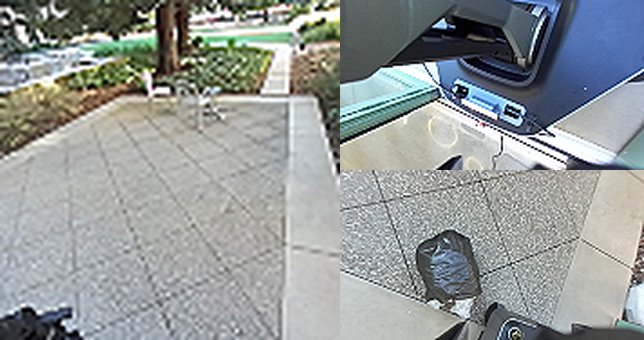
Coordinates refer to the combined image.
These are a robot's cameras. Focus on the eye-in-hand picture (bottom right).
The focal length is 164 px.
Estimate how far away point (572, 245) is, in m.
1.175
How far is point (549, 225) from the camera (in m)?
1.134
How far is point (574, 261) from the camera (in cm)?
115.9
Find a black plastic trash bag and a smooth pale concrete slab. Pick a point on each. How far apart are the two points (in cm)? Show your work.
Black plastic trash bag: at (449, 266), depth ≈ 70.0 cm
Smooth pale concrete slab: at (380, 306), depth ≈ 82.1 cm
Gap in the image plane ≈ 43.0 cm
Depth gap = 82.1 − 70.0 = 12.1 cm
Straight-line distance = √(gap in the image plane² + depth gap²) = √(43.0² + 12.1²) = 44.7 cm
